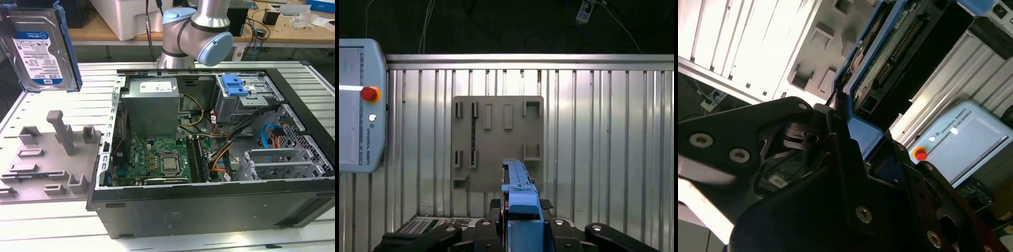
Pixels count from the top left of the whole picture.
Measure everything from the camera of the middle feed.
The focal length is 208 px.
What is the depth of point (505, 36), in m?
1.32
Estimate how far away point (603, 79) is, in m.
0.47
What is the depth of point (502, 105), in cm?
47.1
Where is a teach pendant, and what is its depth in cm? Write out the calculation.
Pixel: (355, 105)
Opposite edges: (363, 39), (363, 172)
Apparent size = 172 - 39 = 133 px
Physical size ≈ 29.3 cm
Depth = focal length × physical size / apparent size = 208 × 29.3 / 133 = 45.8 cm
